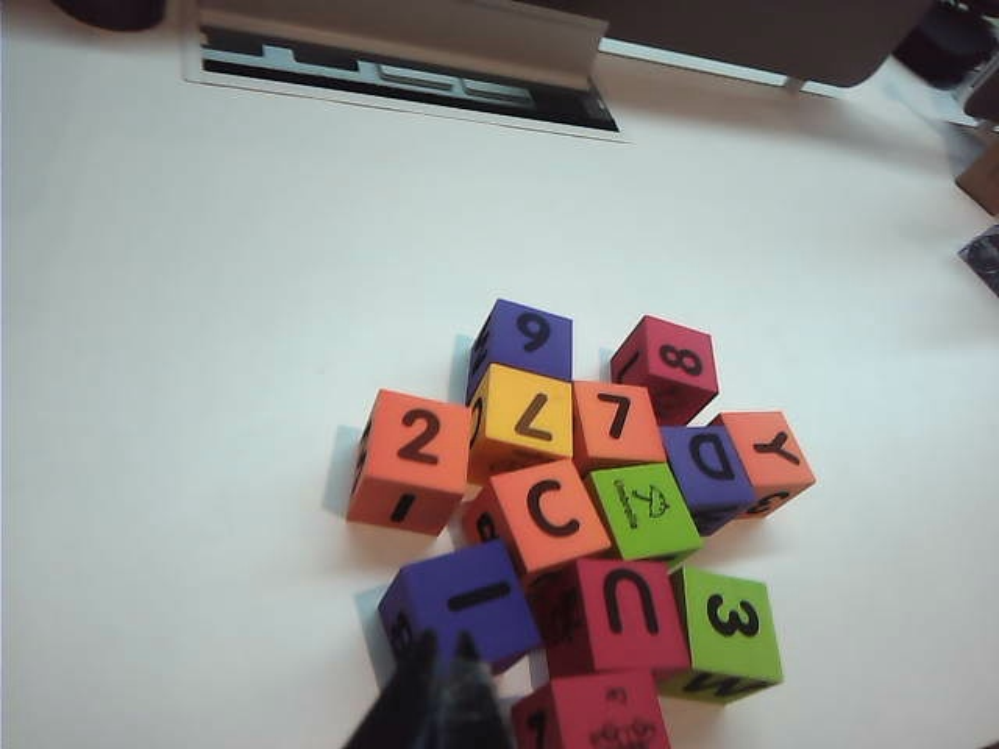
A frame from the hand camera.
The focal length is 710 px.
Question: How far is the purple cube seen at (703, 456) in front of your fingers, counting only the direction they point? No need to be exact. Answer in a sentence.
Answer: The axial distance from the jaws to the purple cube seen at (703, 456) is 275 mm.

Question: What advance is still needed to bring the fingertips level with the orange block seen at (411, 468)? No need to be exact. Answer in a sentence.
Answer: Ignoring sideways offset, the orange block seen at (411, 468) is ahead of the fingertips along the approach axis by 211 mm.

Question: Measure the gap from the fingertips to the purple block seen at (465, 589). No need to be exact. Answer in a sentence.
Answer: Measured from the fingertips, the purple block seen at (465, 589) is 227 mm away.

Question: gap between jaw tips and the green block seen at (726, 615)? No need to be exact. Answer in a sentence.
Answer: The green block seen at (726, 615) lies roughly 295 mm from the fingertips.

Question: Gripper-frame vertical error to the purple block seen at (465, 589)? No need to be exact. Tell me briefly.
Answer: Move the gripper 156 mm down.

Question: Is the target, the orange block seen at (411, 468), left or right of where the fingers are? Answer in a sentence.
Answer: Horizontally, the orange block seen at (411, 468) is offset from the gripper to the left.

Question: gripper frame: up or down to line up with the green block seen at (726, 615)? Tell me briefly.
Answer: The gripper should go down.

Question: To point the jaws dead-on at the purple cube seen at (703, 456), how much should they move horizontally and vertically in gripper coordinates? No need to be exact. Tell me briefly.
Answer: The gripper should go 117 mm right and 161 mm down.

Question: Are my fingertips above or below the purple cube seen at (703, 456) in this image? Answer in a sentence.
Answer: In the image, the fingertips are below the purple cube seen at (703, 456).

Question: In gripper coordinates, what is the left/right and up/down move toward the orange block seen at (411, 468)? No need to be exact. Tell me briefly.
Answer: It's 42 mm left and 124 mm down.

